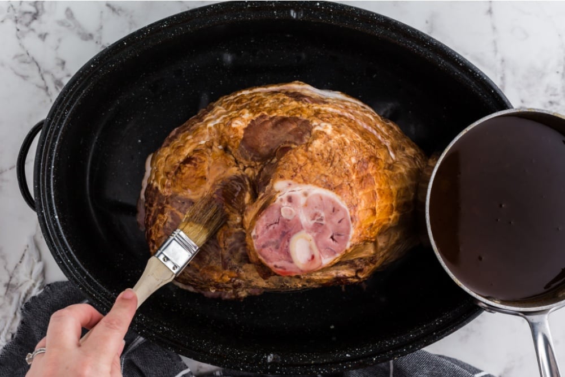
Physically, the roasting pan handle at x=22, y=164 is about 0.081 m in length.
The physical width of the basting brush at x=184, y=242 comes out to 0.026 m.
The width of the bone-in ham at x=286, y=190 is 0.176 m.
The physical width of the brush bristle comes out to 0.030 m.
